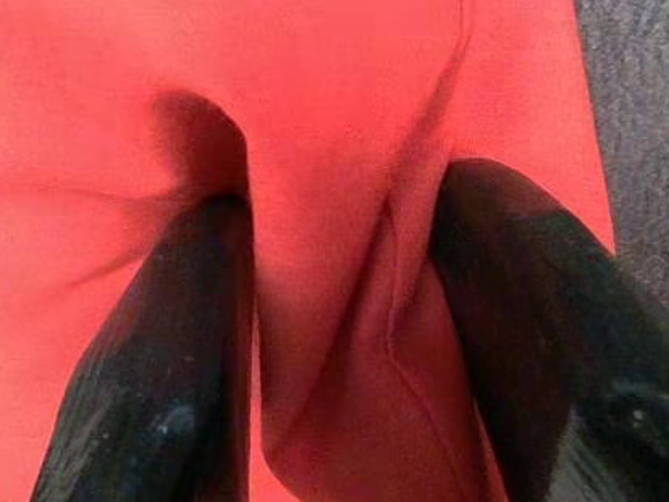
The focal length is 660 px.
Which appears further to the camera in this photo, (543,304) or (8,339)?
(8,339)

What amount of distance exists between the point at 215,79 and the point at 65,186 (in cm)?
3.6

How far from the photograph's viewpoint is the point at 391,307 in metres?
0.085

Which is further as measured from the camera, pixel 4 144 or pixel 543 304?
pixel 4 144

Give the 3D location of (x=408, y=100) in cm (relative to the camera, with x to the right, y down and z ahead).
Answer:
(0.9, -1.8, 7.8)

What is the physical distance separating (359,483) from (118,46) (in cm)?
6.5

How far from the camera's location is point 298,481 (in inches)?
3.85

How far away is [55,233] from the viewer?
0.323 feet

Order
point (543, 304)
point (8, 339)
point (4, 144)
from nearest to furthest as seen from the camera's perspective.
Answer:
point (543, 304)
point (4, 144)
point (8, 339)

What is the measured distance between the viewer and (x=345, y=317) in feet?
0.288

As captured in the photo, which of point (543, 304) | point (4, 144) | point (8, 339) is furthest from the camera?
point (8, 339)

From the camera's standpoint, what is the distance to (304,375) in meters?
0.091

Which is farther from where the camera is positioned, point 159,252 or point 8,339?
point 8,339

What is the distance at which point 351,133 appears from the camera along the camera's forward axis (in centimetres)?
7.6

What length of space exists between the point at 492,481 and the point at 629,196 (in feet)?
0.164

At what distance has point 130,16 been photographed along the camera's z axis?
7.3cm

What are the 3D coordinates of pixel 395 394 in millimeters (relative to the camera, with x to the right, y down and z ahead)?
(7, 18, 86)

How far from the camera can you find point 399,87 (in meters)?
0.077

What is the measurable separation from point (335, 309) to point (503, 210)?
0.025m

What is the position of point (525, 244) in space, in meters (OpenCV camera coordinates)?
(0.020, -0.001, 0.072)

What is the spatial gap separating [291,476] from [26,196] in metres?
0.059

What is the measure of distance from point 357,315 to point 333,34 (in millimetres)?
36

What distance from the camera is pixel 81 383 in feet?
0.200
